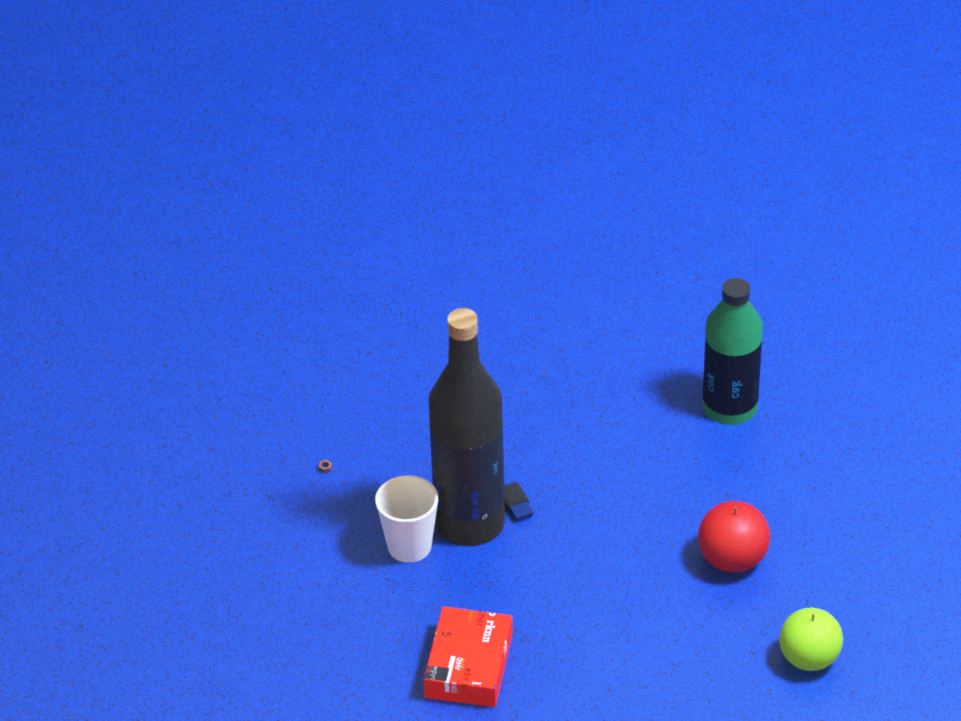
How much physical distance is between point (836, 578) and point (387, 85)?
3.139 ft

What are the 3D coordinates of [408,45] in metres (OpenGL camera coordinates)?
(-0.092, 0.398, -3.835)

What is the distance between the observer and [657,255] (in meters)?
3.55

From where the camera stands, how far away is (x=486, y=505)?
10.480 feet

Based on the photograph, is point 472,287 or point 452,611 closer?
point 452,611

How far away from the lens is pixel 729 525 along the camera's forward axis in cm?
315.6

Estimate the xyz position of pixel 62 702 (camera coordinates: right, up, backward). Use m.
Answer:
(-0.426, -0.349, -3.093)

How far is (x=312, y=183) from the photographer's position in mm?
3653

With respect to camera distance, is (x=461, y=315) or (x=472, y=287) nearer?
(x=461, y=315)

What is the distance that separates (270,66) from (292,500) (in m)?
0.74

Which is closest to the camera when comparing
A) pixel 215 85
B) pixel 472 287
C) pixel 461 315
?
pixel 461 315

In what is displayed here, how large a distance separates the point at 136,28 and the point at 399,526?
3.242 ft

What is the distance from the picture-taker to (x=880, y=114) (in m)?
3.72

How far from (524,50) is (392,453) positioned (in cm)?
71.2

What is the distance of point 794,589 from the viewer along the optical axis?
3181mm

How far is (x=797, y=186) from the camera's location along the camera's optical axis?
3630 millimetres

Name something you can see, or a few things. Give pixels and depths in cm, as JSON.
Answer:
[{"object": "bottle", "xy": [467, 441], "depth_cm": 311.8}, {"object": "cup", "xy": [408, 516], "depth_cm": 323.5}]

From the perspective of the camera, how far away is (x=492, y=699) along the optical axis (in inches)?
120.83
